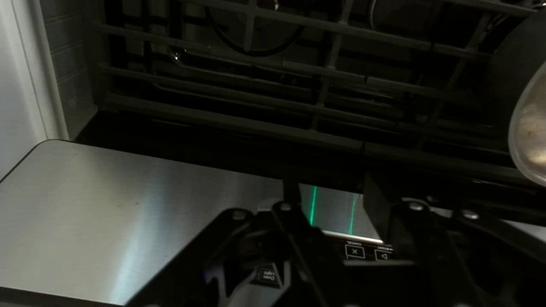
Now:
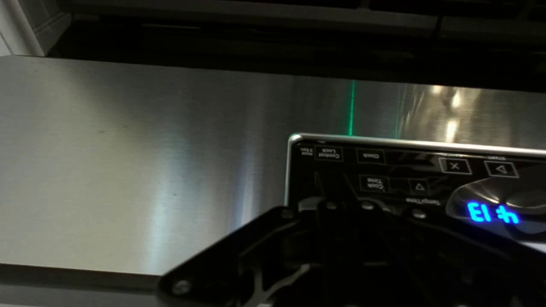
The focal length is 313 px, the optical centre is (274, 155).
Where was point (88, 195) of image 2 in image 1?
[107, 251]
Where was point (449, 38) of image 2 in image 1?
[371, 155]
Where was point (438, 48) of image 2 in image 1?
[364, 161]
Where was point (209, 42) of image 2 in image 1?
[201, 138]
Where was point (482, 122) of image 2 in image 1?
hidden
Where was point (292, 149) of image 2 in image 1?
hidden
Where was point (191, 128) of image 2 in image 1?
[182, 209]
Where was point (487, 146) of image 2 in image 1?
[378, 239]
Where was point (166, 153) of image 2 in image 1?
[164, 225]
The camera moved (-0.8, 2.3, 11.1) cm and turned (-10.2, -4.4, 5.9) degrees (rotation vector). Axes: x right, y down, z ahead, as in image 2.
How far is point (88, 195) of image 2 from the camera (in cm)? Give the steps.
In image 1: (107, 251)
Lens distortion: small
Without the rotation = (107, 251) rotated by (10.2, 4.4, -5.9) degrees = (150, 204)
Shift in x = 150 - 88 = 62 px
Pixels from centre = 150 - 274 = -124 px
Depth = (focal length * move right - pixels from centre * move ahead) / shift = (313 * (-0.8) - (-124) * 11.1) / 62 = (-250.4 - (-1376.4)) / 62 = 1126 / 62 = 18.2 cm
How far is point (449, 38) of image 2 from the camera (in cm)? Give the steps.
In image 1: (371, 155)
Lens distortion: small
Without the rotation = (371, 155) rotated by (10.2, 4.4, -5.9) degrees = (397, 86)
Shift in x = 397 - 449 = -52 px
Pixels from centre = 397 - 274 = 123 px
Depth = (focal length * move right - pixels from centre * move ahead) / shift = (313 * (-0.8) - 123 * 11.1) / (-52) = (-250.4 - 1365.3) / (-52) = -1615.7 / (-52) = 31.1 cm
